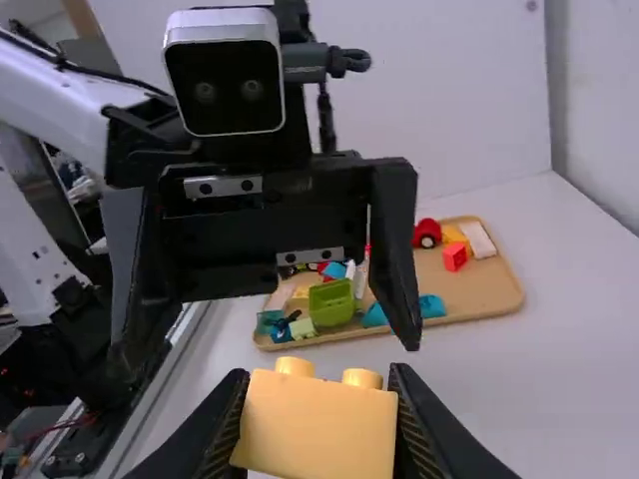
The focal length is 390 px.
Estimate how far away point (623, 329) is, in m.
0.419
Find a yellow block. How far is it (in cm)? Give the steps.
Position in the image: (310, 428)
Edges: (243, 410), (394, 436)
Apparent size = √((394 − 243)² + (436 − 410)²) = 153 px
True size ≈ 3.1 cm
Distance from the camera = focal length × true size / apparent size = 390 × 3.1 / 153 = 7.9 cm
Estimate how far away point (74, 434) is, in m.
0.464
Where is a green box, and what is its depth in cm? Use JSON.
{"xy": [331, 301], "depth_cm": 58.5}
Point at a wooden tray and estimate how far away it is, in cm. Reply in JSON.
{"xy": [484, 289], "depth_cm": 53.7}
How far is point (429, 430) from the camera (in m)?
0.062
